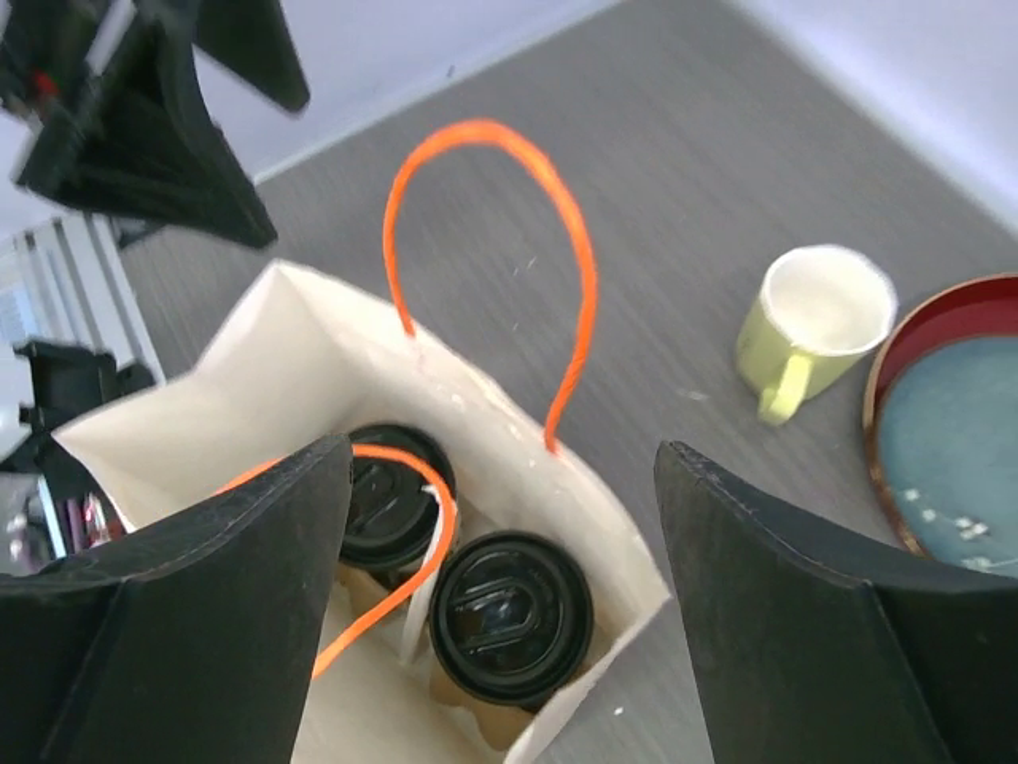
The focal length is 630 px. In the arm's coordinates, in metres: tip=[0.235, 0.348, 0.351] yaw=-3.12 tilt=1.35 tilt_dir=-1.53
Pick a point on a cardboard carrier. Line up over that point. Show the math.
Cardboard carrier: pixel (312, 358)
Where the gripper would land: (532, 586)
Gap right in the picture ≈ -0.103 m
Gap up in the picture ≈ 0.096 m
Picture right, in the arm's axes = (cos(yaw), sin(yaw)) = (cos(-3.12), sin(-3.12)) = (-1.000, -0.022)
Picture up, in the arm's axes = (-sin(yaw), cos(yaw)) = (0.022, -1.000)
Move = gap right * picture right + gap up * picture up = -0.103 * (-1.000, -0.022) + 0.096 * (0.022, -1.000) = (0.105, -0.094) m
New position = tip + move = (0.235, 0.348) + (0.105, -0.094) = (0.340, 0.254) m
Distance to move = sqrt(0.105^2 + (-0.094)^2) = 0.141 m
Lined up before moving (within 0.02 m)? 0.141 >= 0.02, so no
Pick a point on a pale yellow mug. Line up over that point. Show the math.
Pale yellow mug: pixel (824, 309)
Where the gripper would land: (532, 586)
Gap right in the picture ≈ 0.208 m
Gap up in the picture ≈ 0.195 m
Picture right, in the arm's axes = (cos(yaw), sin(yaw)) = (cos(-3.12), sin(-3.12)) = (-1.000, -0.022)
Picture up, in the arm's axes = (-sin(yaw), cos(yaw)) = (0.022, -1.000)
Move = gap right * picture right + gap up * picture up = 0.208 * (-1.000, -0.022) + 0.195 * (0.022, -1.000) = (-0.204, -0.200) m
New position = tip + move = (0.235, 0.348) + (-0.204, -0.200) = (0.031, 0.148) m
Distance to move = sqrt((-0.204)^2 + (-0.200)^2) = 0.286 m
Lined up before moving (within 0.02 m)? 0.286 >= 0.02, so no
